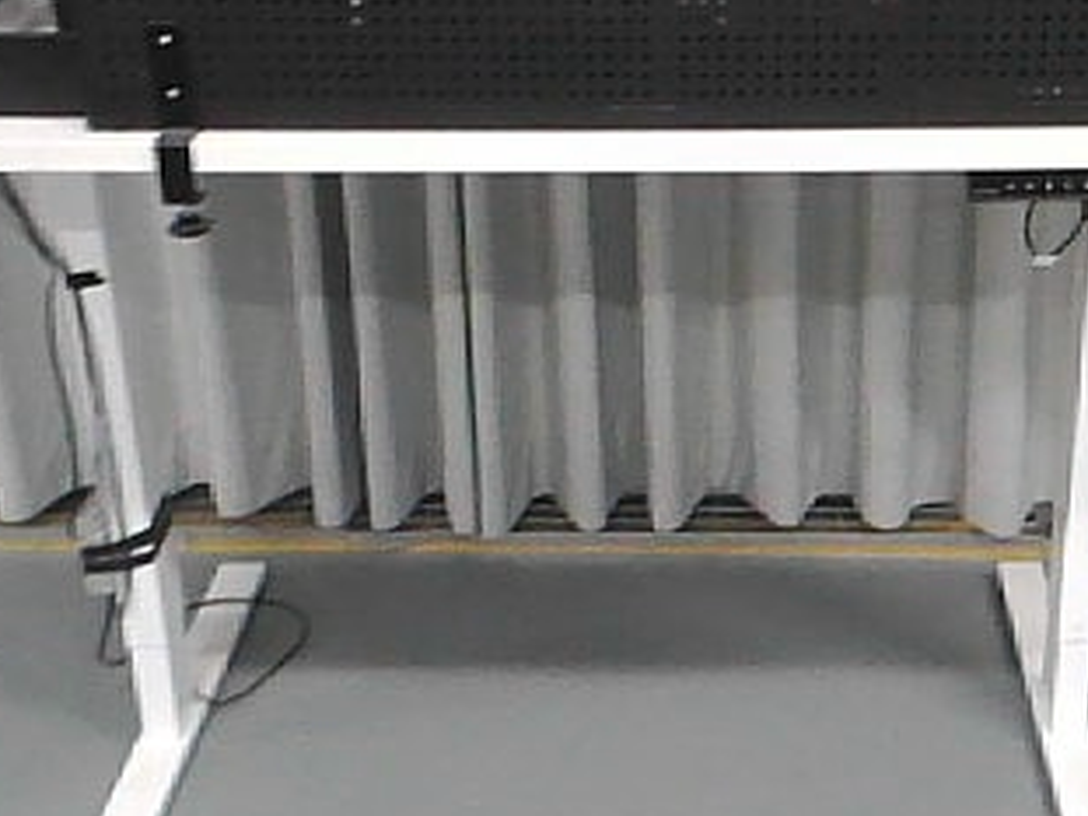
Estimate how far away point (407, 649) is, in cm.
218.8
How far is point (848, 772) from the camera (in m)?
2.009
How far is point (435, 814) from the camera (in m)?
1.966
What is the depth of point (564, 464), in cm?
243.6
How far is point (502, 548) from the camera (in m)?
2.427
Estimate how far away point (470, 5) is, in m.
1.428
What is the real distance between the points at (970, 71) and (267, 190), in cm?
117.7
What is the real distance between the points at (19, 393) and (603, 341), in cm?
83.7
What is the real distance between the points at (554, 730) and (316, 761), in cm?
29.0
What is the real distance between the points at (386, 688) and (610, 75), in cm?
103.3
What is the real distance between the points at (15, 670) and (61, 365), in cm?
47.4
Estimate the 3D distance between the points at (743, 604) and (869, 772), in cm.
37.3
